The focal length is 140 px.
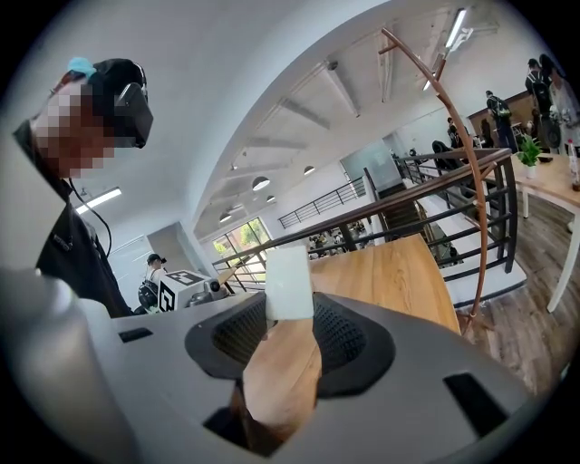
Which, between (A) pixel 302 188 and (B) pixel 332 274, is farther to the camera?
(A) pixel 302 188

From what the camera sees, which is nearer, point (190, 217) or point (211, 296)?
point (211, 296)

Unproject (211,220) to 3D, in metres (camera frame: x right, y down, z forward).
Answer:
(-2.996, -0.241, 4.799)

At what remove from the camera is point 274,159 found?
463.6cm

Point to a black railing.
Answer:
(430,188)

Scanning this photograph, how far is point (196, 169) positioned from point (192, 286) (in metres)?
2.308

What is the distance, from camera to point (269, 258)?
4.39 inches

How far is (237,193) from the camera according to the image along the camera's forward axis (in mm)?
5408

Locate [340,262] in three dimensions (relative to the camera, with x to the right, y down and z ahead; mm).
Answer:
(331, 233, 853)

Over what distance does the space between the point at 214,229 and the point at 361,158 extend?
257.49 inches

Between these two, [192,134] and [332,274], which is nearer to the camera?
[332,274]

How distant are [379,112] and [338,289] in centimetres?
595.5

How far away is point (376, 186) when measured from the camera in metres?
4.976

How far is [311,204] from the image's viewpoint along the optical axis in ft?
20.875

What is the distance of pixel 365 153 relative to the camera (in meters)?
4.743

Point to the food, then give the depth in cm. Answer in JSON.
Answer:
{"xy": [290, 284], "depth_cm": 10.7}

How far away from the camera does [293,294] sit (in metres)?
0.105

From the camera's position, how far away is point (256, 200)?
6218 millimetres

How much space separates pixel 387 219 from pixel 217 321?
5.017 metres
